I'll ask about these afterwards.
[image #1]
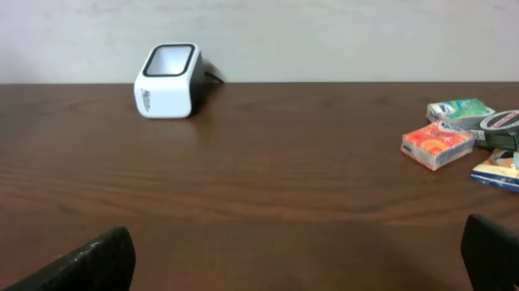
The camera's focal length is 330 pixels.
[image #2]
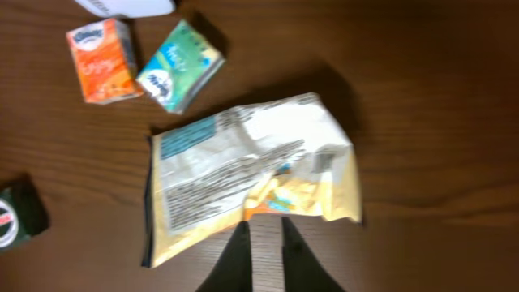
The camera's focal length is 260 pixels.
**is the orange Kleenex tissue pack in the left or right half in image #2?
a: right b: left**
b

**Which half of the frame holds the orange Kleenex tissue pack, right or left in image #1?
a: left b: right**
b

